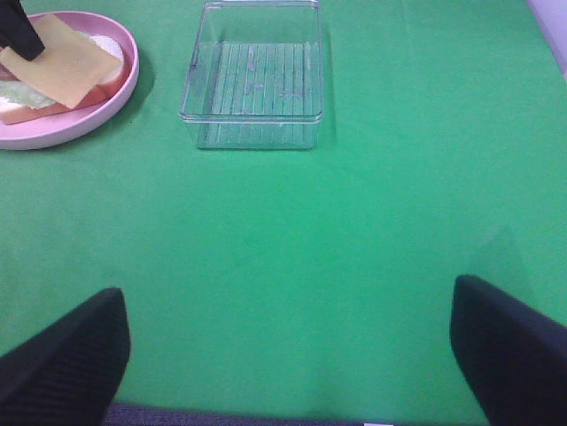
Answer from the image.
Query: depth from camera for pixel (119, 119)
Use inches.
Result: Approx. 18.5 inches
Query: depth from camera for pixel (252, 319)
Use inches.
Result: Approx. 13.5 inches
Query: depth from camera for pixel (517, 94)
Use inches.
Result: Approx. 19.0 inches
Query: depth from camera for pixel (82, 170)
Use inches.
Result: Approx. 16.9 inches
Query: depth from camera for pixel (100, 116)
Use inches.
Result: Approx. 17.4 inches
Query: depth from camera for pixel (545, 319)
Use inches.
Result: Approx. 3.6 inches
